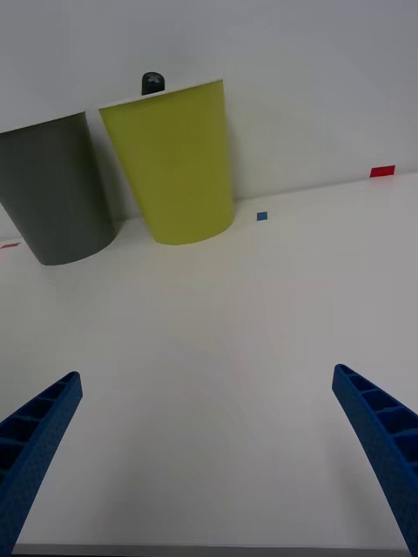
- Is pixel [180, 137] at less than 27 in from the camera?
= Yep.
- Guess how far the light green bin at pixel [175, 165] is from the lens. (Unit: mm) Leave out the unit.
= 507
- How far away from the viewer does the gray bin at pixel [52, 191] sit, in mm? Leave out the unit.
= 543
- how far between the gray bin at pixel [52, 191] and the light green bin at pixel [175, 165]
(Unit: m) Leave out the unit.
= 0.206
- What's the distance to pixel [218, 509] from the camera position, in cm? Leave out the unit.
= 21.8
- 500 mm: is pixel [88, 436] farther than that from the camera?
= Nope.
